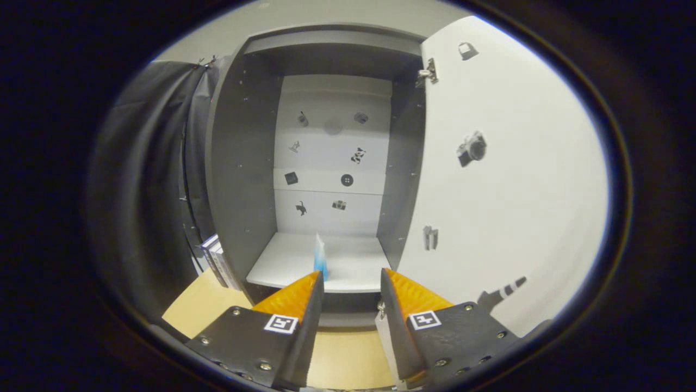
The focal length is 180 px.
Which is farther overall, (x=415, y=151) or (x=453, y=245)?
(x=415, y=151)

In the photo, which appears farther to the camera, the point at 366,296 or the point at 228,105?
the point at 366,296

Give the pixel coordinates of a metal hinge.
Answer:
(428, 72)

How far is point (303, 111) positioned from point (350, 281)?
1.783 feet

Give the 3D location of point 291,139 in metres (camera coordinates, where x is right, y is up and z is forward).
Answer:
(-0.181, 0.222, 0.486)

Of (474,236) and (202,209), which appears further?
(202,209)

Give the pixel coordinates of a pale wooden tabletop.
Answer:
(202, 305)

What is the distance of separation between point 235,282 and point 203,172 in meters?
0.560

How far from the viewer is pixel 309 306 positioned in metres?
0.087

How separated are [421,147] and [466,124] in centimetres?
12.5

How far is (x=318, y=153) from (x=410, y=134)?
28.7cm

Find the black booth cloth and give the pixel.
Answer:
(146, 179)

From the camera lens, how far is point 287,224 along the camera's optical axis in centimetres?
56.7

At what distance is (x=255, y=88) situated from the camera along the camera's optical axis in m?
0.271

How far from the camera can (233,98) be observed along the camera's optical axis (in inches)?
8.23

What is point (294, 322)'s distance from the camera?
0.064m

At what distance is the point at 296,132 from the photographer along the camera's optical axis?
1.572 feet

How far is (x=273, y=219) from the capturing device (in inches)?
20.88

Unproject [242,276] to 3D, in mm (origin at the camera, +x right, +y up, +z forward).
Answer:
(-232, -178, 296)

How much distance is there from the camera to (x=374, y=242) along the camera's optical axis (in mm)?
543

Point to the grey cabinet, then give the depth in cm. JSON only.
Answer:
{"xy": [239, 163], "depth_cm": 29.7}
